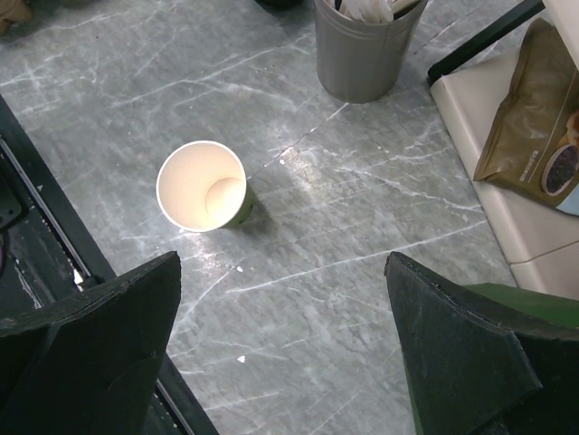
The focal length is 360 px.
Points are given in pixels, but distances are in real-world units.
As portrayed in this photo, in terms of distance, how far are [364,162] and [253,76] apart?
0.184 metres

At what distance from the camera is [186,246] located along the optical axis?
1.468 feet

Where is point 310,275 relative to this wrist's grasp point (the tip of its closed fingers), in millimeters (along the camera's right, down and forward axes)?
(22, 53, 281)

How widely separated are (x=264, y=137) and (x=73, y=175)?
26.3 centimetres

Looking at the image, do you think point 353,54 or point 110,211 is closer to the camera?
point 353,54

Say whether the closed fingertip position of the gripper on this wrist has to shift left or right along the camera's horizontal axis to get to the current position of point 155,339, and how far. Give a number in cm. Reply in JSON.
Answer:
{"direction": "left", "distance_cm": 4.3}

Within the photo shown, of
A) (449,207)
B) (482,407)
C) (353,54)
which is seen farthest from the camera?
(449,207)

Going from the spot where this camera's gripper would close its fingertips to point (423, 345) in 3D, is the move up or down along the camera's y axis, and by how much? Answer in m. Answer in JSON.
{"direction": "down", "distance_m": 0.021}

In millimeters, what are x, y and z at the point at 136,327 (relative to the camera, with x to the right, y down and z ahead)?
(-48, 34, 107)

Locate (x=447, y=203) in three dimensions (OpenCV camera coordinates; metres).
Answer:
(0.181, -0.014, 0.425)

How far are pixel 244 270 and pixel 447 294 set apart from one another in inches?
14.17

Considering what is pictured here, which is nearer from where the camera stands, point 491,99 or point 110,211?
point 491,99

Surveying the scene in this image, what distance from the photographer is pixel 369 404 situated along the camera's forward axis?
408 millimetres

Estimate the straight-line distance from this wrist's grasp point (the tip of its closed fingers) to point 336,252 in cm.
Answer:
28.7

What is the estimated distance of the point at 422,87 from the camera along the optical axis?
1.457ft

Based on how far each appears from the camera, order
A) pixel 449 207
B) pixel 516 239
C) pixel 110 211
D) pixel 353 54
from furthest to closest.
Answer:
pixel 110 211
pixel 449 207
pixel 516 239
pixel 353 54

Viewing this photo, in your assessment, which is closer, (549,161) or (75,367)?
(75,367)

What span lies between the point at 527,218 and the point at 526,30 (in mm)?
228

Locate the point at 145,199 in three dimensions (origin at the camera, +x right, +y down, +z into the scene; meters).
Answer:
(-0.196, -0.020, 0.459)

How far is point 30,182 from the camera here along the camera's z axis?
18.78 inches

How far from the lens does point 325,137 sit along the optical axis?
1.469ft

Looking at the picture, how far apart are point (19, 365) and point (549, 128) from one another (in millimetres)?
445

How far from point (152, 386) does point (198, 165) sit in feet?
0.966

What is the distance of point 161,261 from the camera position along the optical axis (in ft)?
0.424

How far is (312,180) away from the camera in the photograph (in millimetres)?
443

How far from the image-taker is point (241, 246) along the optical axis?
441 millimetres

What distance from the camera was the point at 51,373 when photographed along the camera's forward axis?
71 millimetres
